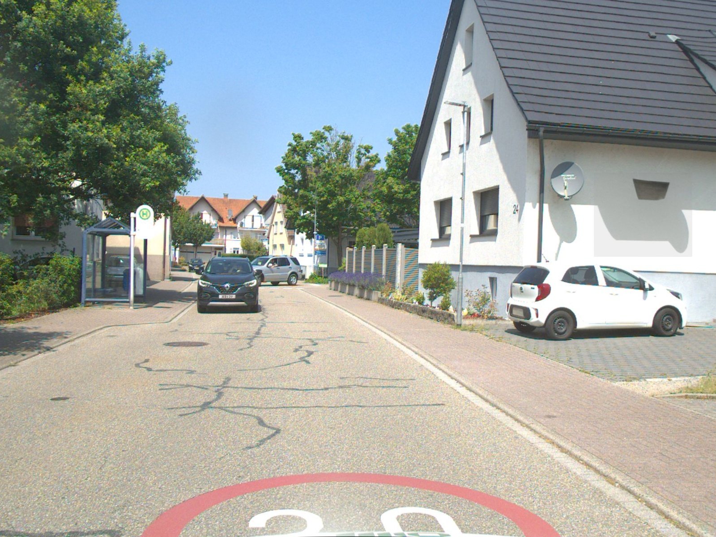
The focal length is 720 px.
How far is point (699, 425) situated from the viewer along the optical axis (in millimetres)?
6808

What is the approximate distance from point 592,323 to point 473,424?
8.13 metres

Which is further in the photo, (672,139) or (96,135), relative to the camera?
(96,135)

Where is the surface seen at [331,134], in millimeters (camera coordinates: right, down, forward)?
(-1934, -9304, 52604)

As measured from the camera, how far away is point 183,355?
11.5 m

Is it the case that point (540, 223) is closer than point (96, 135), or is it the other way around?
point (540, 223)

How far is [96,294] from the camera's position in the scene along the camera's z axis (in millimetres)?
22729

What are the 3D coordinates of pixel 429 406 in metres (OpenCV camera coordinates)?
(0.78, 1.42, 7.82)

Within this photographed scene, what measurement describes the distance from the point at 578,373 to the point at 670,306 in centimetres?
597

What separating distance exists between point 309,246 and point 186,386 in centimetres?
5483

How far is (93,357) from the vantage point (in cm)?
1104

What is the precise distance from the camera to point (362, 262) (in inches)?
1319

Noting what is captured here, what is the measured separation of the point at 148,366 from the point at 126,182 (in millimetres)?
14753

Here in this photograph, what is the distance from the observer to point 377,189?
51.9 meters

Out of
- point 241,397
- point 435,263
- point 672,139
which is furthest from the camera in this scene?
point 435,263

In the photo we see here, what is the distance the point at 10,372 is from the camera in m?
9.59

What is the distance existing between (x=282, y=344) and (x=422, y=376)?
12.5 ft

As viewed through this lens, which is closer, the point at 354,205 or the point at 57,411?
the point at 57,411

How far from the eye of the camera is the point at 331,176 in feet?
163

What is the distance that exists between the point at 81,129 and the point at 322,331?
37.0ft

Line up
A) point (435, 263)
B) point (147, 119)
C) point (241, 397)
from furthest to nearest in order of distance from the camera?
point (147, 119), point (435, 263), point (241, 397)

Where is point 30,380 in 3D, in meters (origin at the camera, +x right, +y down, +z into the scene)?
(-4.16, 1.36, 9.18)

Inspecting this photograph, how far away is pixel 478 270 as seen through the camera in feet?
66.4
